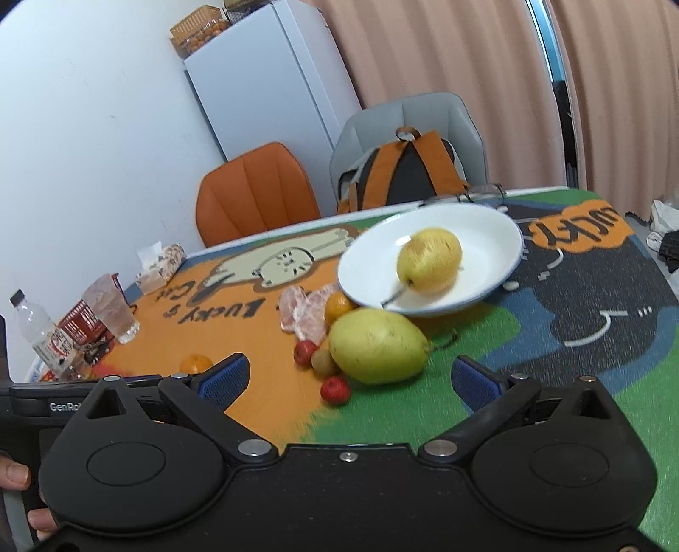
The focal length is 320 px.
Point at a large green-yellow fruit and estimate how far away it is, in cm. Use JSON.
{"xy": [378, 346], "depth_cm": 22.7}
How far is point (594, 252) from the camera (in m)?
0.278
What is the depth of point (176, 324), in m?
0.480
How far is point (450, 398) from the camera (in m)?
0.221
